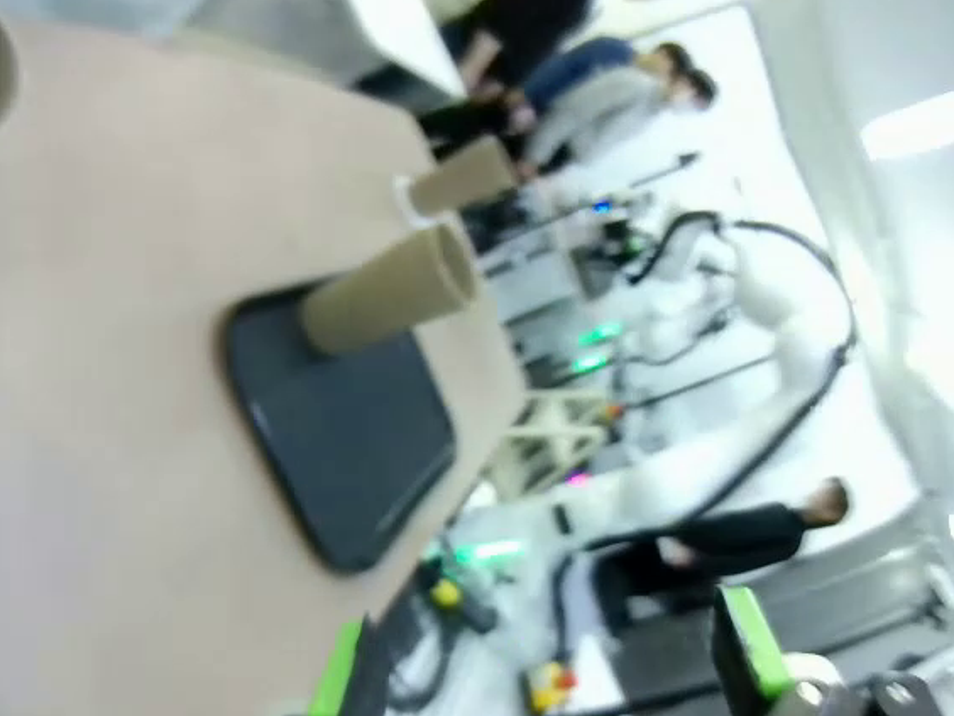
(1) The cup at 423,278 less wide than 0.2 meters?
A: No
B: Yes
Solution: B
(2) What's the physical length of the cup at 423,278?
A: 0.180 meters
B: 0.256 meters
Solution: A
